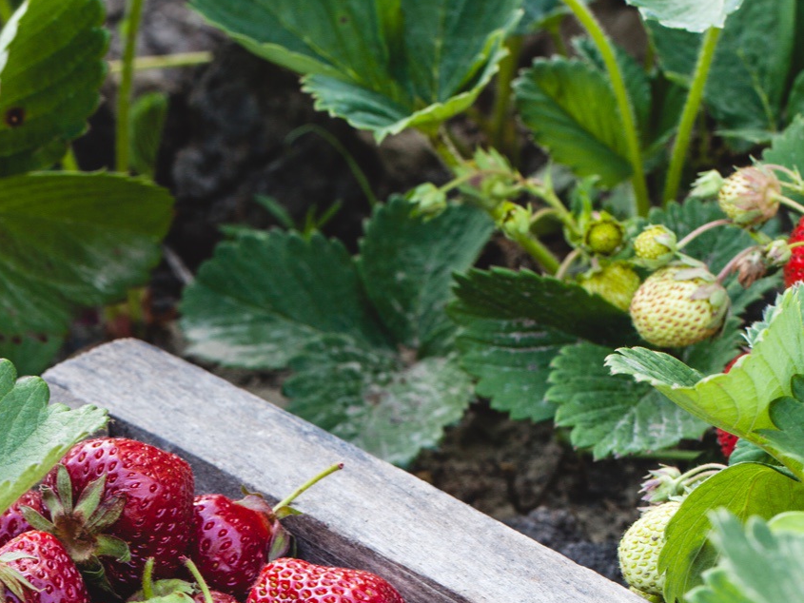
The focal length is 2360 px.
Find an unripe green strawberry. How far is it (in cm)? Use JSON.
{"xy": [646, 550], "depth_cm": 54.3}
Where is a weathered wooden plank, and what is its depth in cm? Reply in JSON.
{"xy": [419, 544], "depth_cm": 55.7}
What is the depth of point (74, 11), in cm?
63.3
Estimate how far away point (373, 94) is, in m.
0.683
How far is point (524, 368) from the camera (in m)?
0.645
